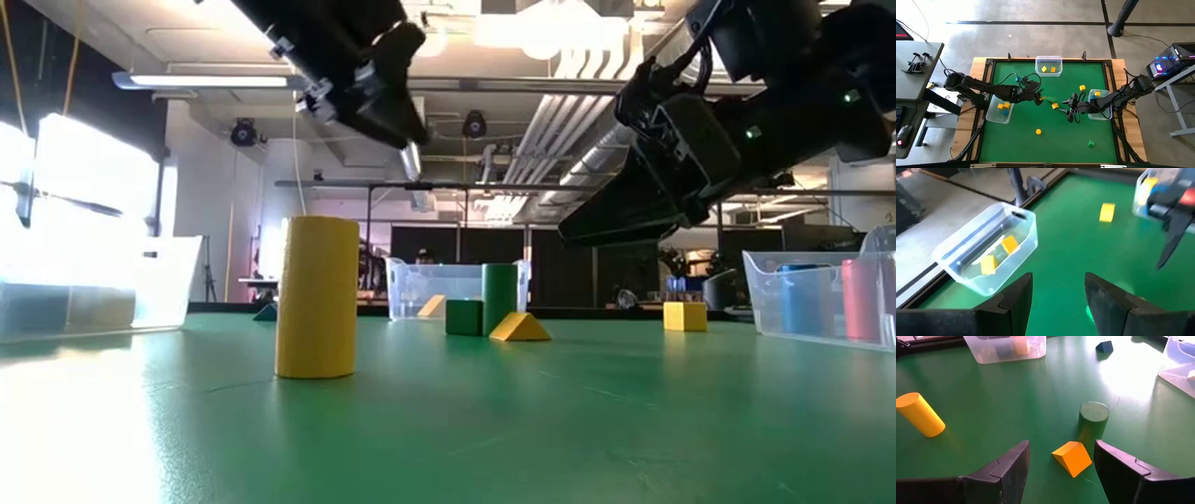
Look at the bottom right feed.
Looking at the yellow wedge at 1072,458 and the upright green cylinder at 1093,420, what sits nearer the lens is the upright green cylinder.
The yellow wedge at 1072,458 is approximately 3 cm in width.
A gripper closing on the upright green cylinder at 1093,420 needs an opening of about 3 cm.
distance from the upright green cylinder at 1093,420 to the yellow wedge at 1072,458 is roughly 5 cm
